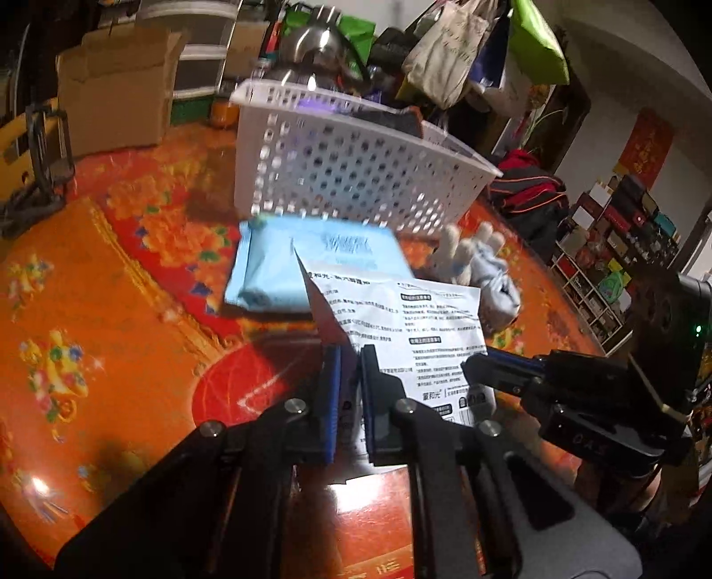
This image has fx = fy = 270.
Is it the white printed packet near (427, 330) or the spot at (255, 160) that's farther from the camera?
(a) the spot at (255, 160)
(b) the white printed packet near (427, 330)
(a) the spot at (255, 160)
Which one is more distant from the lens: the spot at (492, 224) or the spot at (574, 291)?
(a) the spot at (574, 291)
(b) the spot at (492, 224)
(a) the spot at (574, 291)
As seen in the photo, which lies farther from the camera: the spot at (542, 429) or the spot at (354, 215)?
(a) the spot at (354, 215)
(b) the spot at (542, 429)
(a) the spot at (354, 215)
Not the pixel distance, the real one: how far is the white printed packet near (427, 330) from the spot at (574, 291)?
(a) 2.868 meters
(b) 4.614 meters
(a) 2.868 meters
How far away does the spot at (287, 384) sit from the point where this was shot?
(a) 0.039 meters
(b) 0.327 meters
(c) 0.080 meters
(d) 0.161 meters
(d) 0.161 meters
